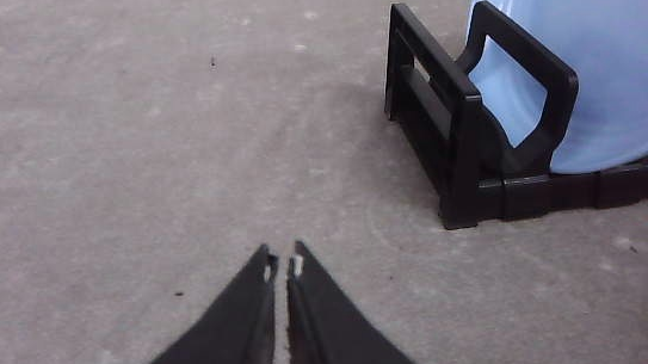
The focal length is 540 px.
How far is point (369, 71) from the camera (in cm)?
43.0
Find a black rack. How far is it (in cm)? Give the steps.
Position in the image: (485, 178)
Opposite edges: (499, 11), (528, 217)
Apparent span = sqrt((528 - 499)**2 + (217 - 11)**2) = 208 px
True span ~ 11.7 cm
Depth = focal length * true span / apparent span = 540 * 11.7 / 208 = 30.4 cm
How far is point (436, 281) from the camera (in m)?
0.253
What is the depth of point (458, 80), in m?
0.252
